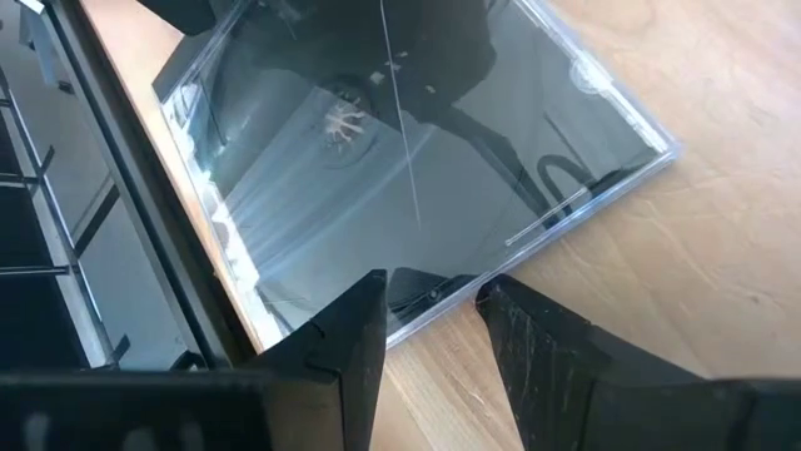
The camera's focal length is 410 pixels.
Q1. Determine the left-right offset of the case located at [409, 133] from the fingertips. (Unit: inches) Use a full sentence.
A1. The left/right gap between the gripper fingers and the case measures 0.3 in to the left.

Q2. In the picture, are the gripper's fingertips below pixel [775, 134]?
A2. Yes.

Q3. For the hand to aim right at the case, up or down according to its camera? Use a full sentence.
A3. To be aimed dead at the case, I should move in my camera view up.

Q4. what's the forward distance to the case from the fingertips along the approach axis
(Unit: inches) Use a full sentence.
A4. The gripper's remaining advance to be level with the case is 0.6 in.

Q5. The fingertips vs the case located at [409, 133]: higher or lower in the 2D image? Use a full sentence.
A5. In the 2D image, the fingertips appear lower than the case located at [409, 133].

